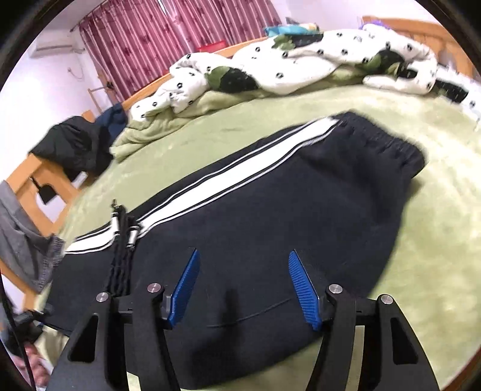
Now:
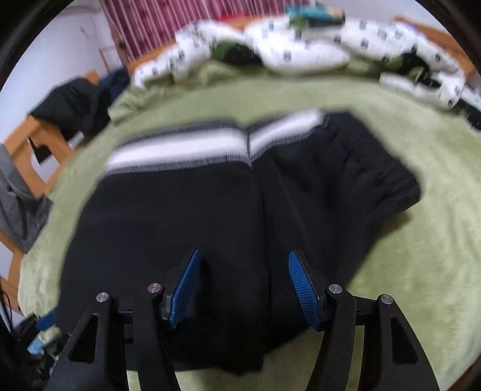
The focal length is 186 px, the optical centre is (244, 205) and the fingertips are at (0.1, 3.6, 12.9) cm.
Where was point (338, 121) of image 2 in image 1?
[347, 118]
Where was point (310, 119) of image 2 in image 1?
[325, 121]
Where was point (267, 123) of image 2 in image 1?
[287, 131]
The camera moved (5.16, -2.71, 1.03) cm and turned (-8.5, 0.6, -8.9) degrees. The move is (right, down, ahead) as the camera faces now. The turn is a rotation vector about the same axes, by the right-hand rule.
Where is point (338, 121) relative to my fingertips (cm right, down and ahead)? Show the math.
Match in image 1: (347, 118)
Lens distortion: too large to triangulate
Depth ≈ 17.2 cm
Right of the camera ≈ 10.5 cm
Down from the camera ≈ -9.3 cm
From the fingertips = (right, down, depth) - fingertips = (10.5, -9.3, 17.2) - (0.1, 3.6, 12.9) = (10.4, -12.9, 4.3) cm
Is that point where the fingertips would close? no
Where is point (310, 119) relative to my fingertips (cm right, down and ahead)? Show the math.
Match in image 1: (325, 121)
Lens distortion: too large to triangulate
Depth ≈ 19.2 cm
Right of the camera ≈ 7.8 cm
Down from the camera ≈ -10.0 cm
From the fingertips = (right, down, depth) - fingertips = (7.8, -10.0, 19.2) - (0.1, 3.6, 12.9) = (7.7, -13.6, 6.3) cm
Is that point where the fingertips would close? no
